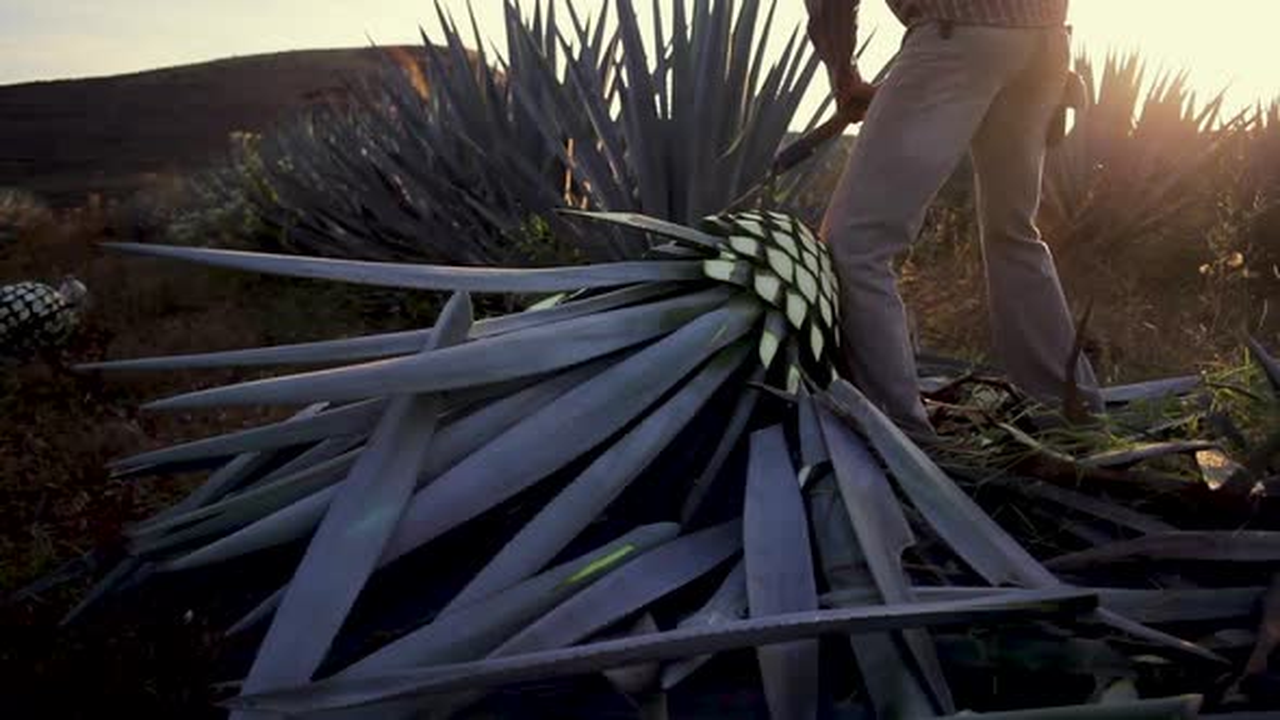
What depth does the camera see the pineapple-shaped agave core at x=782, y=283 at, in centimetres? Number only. 400.9
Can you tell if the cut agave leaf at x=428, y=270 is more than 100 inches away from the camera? Yes
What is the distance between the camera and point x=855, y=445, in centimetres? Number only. 368.8
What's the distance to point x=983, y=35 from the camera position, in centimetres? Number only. 508.5
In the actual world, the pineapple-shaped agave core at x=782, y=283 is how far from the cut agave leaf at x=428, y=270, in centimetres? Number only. 75.1
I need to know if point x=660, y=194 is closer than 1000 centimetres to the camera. Yes
